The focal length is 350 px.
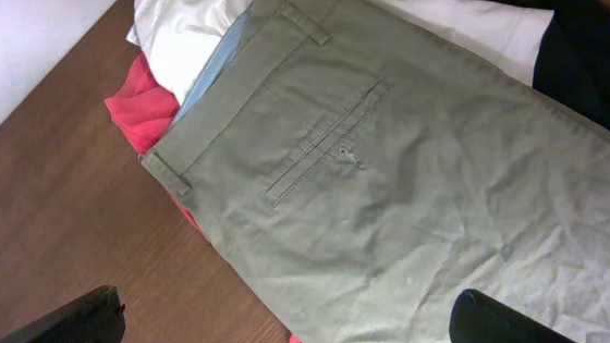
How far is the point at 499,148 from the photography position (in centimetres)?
26.4

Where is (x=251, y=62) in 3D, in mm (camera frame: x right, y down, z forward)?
(-48, -96, 310)

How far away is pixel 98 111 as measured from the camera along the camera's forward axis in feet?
1.181

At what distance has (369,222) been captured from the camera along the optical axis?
0.266 metres

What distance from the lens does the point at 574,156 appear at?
25.7 cm

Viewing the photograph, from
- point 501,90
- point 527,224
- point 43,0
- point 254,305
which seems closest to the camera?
point 527,224

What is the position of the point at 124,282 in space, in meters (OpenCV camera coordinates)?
(-0.168, 0.104, 0.319)

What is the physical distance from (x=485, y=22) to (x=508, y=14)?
0.017m

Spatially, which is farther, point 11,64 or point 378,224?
point 11,64

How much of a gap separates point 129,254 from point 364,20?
0.298m

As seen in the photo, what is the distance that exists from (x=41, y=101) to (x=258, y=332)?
33.7cm

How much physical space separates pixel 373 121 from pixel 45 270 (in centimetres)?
34.2

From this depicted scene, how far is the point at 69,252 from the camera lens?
33.2cm

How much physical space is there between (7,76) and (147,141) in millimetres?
172

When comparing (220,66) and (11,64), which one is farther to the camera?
(11,64)

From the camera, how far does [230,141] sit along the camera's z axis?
30.0cm

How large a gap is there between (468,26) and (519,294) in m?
0.203

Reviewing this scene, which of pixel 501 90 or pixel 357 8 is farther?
pixel 357 8

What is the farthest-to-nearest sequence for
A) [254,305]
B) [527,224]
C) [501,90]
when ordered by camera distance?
[254,305] > [501,90] > [527,224]

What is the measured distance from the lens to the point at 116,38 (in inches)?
14.80

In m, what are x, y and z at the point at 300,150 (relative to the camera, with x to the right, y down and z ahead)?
(-0.004, -0.017, 0.286)

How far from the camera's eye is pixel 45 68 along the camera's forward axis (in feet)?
1.221

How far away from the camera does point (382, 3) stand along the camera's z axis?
0.302m
